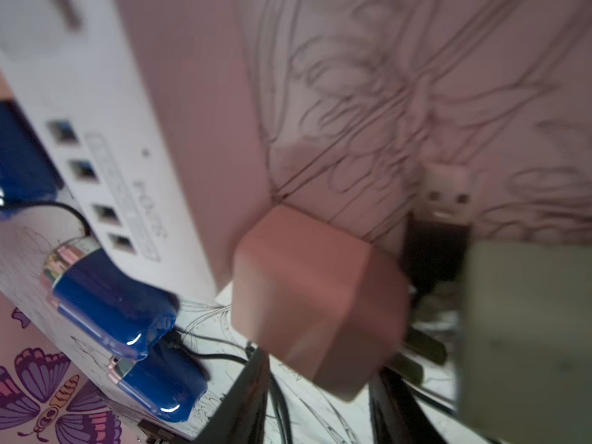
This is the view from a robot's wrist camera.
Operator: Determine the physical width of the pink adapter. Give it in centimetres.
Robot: 4.9
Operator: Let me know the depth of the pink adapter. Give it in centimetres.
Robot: 6.4
